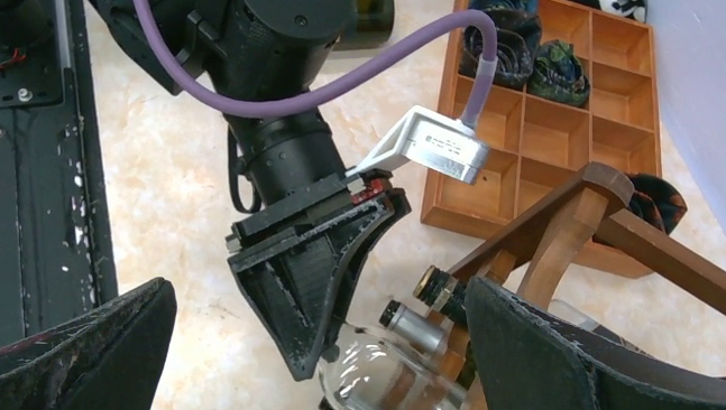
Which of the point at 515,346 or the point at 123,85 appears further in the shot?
the point at 123,85

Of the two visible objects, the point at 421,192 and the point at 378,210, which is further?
the point at 421,192

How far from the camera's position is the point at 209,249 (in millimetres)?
489

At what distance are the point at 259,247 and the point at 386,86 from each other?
15.41 inches

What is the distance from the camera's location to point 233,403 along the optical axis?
0.436 m

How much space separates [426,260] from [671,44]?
17.85 inches

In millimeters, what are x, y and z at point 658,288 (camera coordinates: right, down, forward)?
(341, 97, 575)

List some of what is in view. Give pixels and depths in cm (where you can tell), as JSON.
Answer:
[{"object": "rack post", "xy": [575, 220], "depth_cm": 27.5}, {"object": "clear bottle", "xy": [385, 383]}]

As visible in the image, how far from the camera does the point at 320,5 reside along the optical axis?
233mm

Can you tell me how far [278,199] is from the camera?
0.931 ft

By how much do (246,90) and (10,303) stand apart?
13.59 inches

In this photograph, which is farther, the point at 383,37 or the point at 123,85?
the point at 383,37

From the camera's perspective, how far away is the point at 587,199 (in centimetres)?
28.0

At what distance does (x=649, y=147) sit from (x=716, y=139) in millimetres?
101

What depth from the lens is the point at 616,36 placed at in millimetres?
680

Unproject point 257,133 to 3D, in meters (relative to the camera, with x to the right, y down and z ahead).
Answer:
(-0.062, -0.042, 0.284)

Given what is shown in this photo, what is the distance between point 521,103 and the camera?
0.585 m

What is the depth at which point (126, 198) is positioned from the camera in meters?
0.493
